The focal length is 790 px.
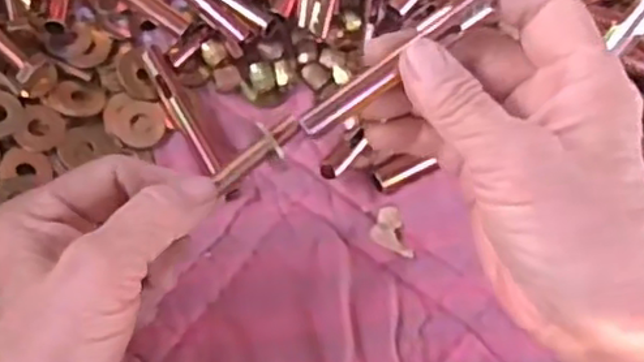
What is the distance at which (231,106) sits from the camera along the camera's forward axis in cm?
39.6

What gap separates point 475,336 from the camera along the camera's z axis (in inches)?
14.62

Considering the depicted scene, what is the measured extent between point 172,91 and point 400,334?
0.154m

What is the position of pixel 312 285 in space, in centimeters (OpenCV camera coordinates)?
(-0.6, 4.7, 36.3)

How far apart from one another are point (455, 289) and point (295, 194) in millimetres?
84

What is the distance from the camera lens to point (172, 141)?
0.380m

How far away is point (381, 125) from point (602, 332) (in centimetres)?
10.4

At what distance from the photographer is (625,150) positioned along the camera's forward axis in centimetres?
27.7

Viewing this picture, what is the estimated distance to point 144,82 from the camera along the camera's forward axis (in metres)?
0.384

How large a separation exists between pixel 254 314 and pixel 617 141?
157 millimetres

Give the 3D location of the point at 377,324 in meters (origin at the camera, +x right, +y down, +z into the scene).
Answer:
(0.022, 0.064, 0.363)

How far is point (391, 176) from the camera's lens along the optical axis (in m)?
0.382

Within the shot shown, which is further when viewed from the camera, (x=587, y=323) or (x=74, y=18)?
(x=74, y=18)

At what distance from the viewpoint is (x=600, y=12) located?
0.414 meters

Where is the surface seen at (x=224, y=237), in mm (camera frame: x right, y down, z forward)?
(-46, 26, 368)

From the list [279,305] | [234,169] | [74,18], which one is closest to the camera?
[234,169]

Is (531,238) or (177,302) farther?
(177,302)

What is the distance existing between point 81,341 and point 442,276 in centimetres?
18.6

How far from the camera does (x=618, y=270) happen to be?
0.872 ft

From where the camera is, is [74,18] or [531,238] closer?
[531,238]

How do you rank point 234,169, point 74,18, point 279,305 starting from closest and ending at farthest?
point 234,169 < point 279,305 < point 74,18

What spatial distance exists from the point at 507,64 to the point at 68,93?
20.3 cm

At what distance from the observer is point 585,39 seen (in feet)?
0.966
